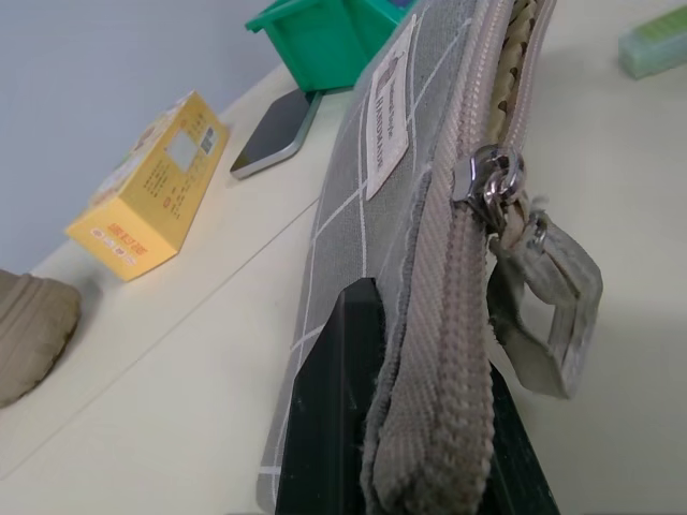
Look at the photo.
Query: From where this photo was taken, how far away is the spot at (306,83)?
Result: About 15 in
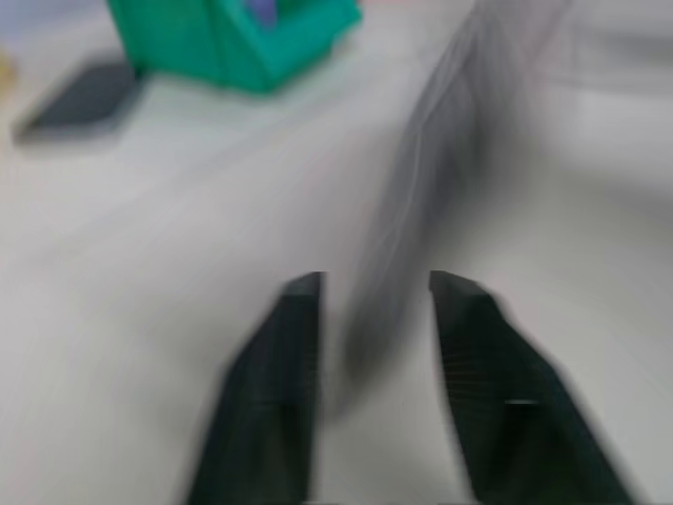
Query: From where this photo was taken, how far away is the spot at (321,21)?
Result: About 12 in
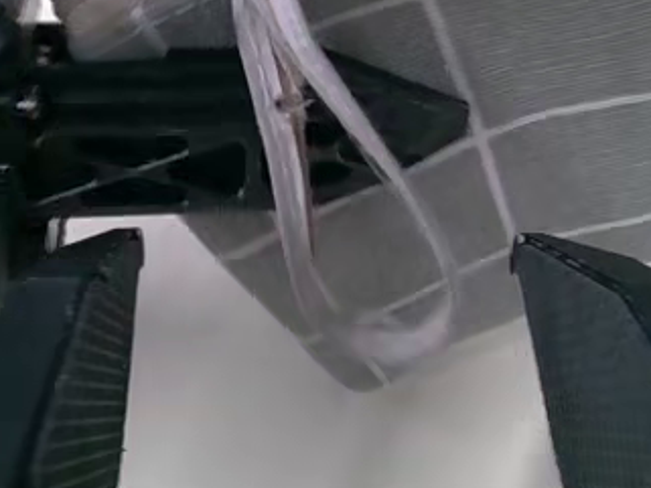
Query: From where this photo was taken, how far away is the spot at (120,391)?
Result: About 3 in
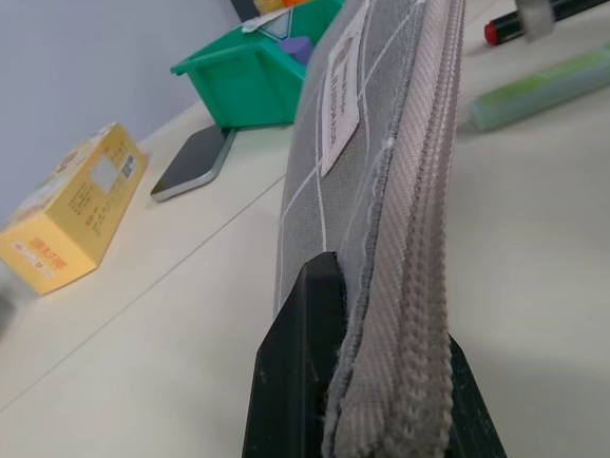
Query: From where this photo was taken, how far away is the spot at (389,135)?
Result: About 3 in
